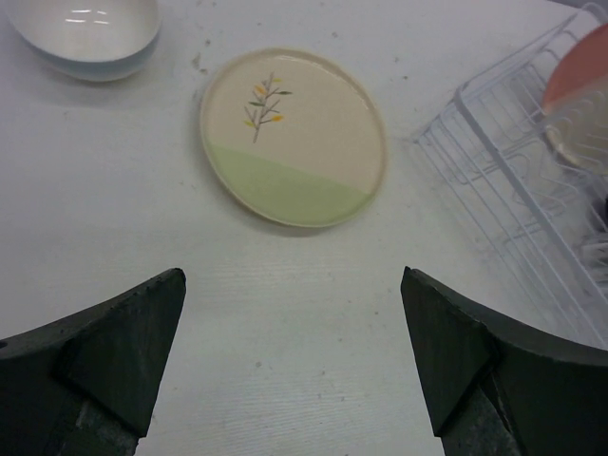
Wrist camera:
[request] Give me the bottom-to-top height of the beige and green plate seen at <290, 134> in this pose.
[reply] 20 mm
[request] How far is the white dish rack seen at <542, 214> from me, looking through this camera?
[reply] 350 mm
